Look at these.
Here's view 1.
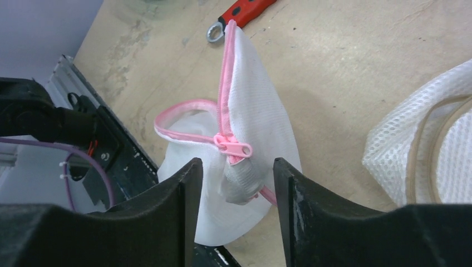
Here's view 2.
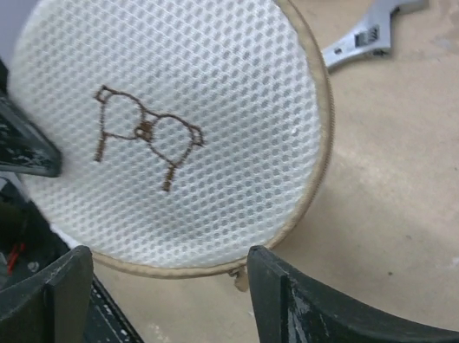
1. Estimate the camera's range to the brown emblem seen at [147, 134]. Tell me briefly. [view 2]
Close to 181 mm.
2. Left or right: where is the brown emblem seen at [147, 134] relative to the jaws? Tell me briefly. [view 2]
Looks like left.
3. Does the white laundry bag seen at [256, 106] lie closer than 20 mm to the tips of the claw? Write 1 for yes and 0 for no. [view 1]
0
